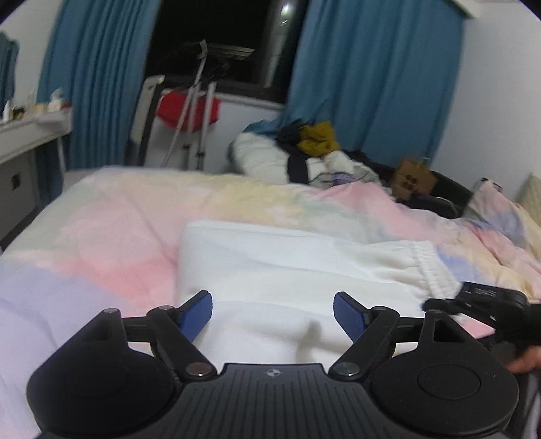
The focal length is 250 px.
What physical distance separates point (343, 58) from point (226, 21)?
2.968 ft

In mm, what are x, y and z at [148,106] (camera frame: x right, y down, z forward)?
(-622, -652, 1047)

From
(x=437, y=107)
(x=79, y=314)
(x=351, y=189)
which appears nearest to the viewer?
(x=79, y=314)

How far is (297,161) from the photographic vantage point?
51.98 inches

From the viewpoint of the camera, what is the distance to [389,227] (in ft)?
2.053

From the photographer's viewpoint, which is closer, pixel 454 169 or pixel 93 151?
pixel 93 151

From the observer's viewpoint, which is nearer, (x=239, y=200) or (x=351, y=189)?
(x=239, y=200)

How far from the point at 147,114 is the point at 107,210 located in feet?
2.908

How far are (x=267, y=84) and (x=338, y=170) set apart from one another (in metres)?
0.945

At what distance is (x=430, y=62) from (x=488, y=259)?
1873 mm

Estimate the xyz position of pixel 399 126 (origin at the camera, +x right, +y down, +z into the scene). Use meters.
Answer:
(1.054, -0.907, 1.778)

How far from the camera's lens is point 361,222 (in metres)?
0.633

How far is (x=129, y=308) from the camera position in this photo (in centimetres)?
28.9

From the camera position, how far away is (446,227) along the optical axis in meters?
0.796

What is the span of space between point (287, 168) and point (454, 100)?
6.099 ft

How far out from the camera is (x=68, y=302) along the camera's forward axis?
0.797ft

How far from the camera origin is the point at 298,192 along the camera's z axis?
719mm

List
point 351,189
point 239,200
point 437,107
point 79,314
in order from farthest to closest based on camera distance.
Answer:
point 437,107 > point 351,189 > point 239,200 > point 79,314

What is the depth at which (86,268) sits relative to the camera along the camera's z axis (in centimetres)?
30.7

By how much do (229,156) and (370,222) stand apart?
44.03 inches

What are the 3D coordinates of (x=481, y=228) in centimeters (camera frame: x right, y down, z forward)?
(100.7, -3.6, 91.0)

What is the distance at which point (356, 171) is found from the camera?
4.427 ft

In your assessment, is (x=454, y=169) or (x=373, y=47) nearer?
(x=373, y=47)
